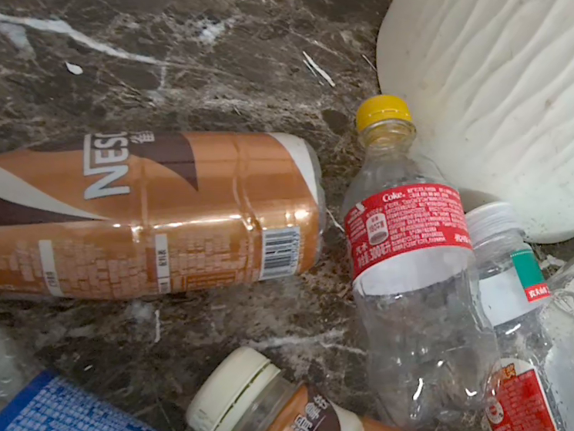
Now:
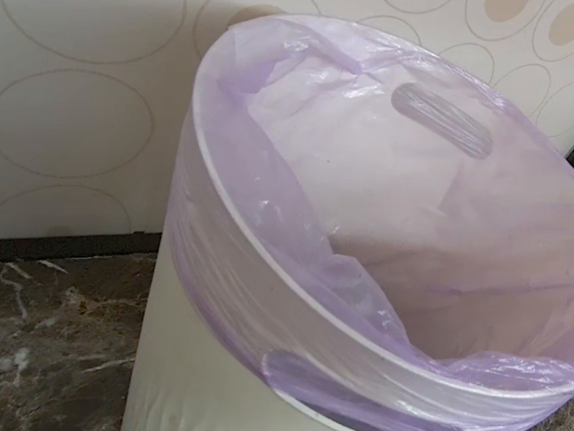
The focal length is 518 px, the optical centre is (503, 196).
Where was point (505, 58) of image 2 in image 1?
out of view
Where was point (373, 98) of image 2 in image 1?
out of view
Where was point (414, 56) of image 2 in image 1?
out of view
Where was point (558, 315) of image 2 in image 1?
out of view
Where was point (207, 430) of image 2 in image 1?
out of view
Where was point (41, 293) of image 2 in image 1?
out of view
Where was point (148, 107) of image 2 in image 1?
out of view
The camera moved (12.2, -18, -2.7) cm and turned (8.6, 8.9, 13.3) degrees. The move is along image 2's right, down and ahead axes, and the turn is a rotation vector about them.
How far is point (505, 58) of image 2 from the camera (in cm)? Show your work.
Match in image 1: out of view, so can't triangulate
Depth by eye: about 62.3 cm
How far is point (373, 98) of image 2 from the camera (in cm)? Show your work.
Match in image 1: out of view, so can't triangulate
Depth by eye: about 39.1 cm
